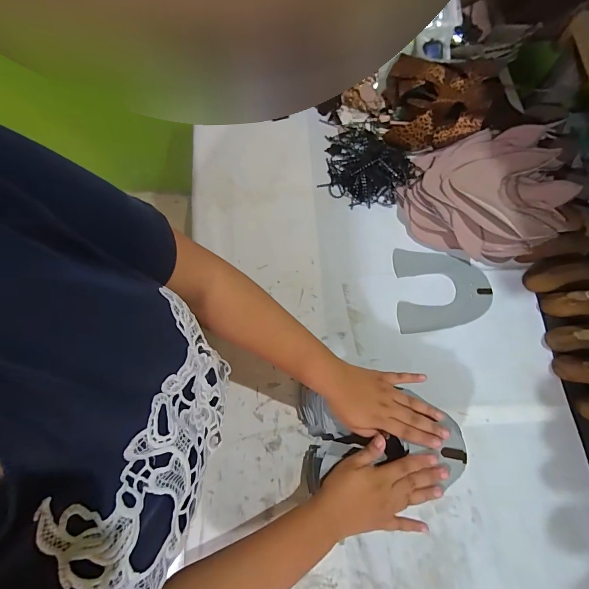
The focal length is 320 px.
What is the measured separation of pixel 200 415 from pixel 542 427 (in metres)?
0.51

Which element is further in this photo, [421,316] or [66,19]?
[66,19]

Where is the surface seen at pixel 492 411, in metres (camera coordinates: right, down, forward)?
(0.299, 0.177, 0.487)

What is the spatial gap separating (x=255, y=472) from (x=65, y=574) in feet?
1.06

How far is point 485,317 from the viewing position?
1.757 feet

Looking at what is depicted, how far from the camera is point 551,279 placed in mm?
523

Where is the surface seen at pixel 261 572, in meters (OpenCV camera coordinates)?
(-0.033, 0.273, 0.313)

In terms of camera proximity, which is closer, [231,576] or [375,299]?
[231,576]

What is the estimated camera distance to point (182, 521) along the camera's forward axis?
0.747 ft

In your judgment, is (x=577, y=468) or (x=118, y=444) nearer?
(x=118, y=444)

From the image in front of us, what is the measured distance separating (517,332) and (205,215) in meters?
0.56

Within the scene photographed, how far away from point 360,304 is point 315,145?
13.10 inches

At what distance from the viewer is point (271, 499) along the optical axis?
44.1 cm

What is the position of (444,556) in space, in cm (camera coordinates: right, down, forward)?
(19.8, 34.7, 42.6)

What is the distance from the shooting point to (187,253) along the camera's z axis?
29.7 cm

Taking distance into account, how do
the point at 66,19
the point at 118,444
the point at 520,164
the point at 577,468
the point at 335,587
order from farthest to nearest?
1. the point at 66,19
2. the point at 520,164
3. the point at 577,468
4. the point at 335,587
5. the point at 118,444

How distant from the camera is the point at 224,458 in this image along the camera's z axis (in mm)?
450

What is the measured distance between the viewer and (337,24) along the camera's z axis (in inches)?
23.80

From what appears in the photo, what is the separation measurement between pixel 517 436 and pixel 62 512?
1.846 ft

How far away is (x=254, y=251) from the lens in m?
0.55

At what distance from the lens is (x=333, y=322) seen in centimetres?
52.3

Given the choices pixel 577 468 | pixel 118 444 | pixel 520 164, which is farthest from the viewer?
pixel 520 164

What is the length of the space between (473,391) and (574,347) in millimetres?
172
